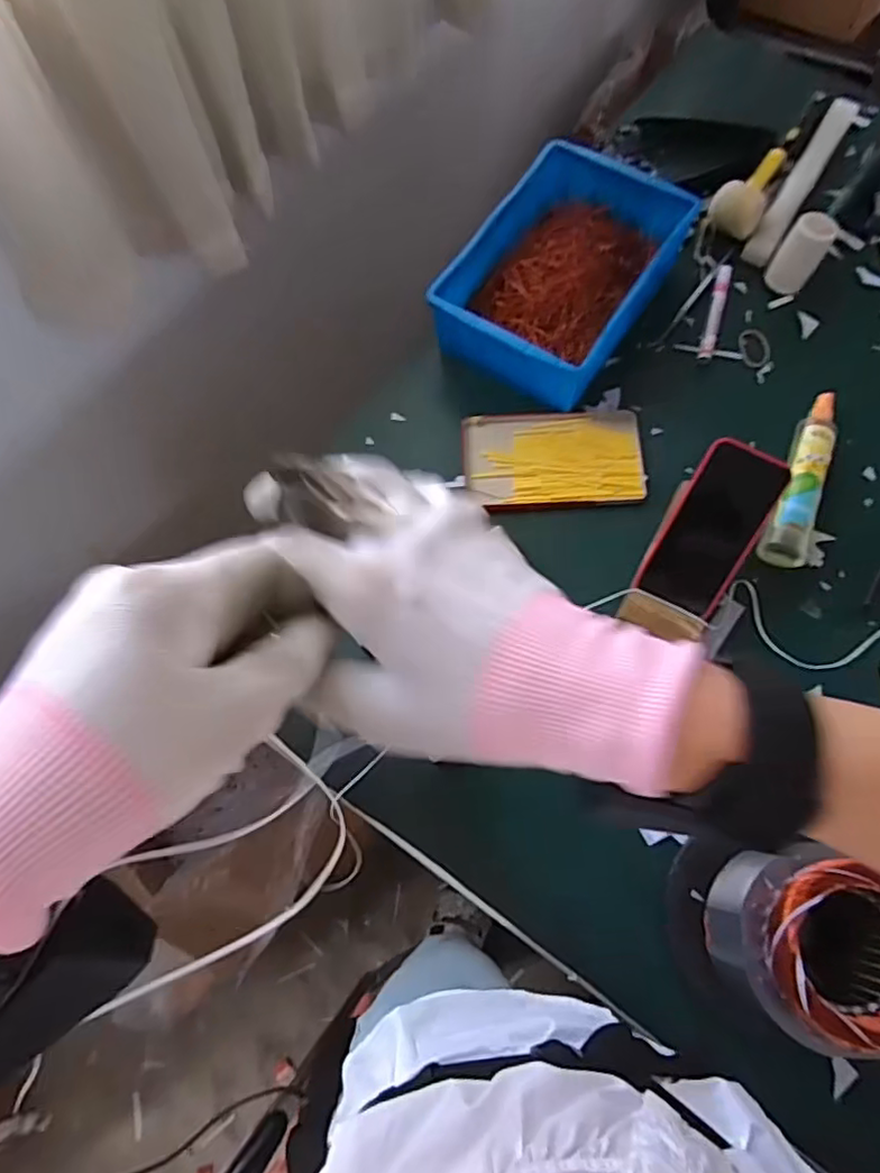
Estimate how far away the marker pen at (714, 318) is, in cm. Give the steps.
Edge pixels: (726, 263), (703, 361)
Actual size across the view ≈ 12.0 cm
Apparent size = √((726 − 703)² + (361 − 263)²) = 101 px
Focal length ≈ 660 px
Distance from the camera = focal length × actual size ÷ apparent size = 660 × 12.0 ÷ 101 = 78.4 cm
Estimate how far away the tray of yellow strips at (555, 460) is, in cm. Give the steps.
Edge pixels: (463, 467), (643, 459)
Actual size across the view ≈ 20.7 cm
Apparent size = √((643 − 463)² + (467 − 459)²) = 180 px
Distance from the camera = focal length × actual size ÷ apparent size = 660 × 20.7 ÷ 180 = 75.9 cm
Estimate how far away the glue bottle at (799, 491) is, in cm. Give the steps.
Edge pixels: (835, 394), (777, 568)
Actual size across the view ≈ 19.7 cm
Apparent size = √((835 − 777)² + (568 − 394)²) = 183 px
Distance from the camera = focal length × actual size ÷ apparent size = 660 × 19.7 ÷ 183 = 71.0 cm
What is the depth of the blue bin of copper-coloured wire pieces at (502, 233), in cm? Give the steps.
Edge pixels: (634, 167), (488, 375)
Actual size across the view ≈ 30.0 cm
Apparent size = √((634 − 488)² + (375 − 167)²) = 254 px
Distance from the camera = focal length × actual size ÷ apparent size = 660 × 30.0 ÷ 254 = 78.0 cm
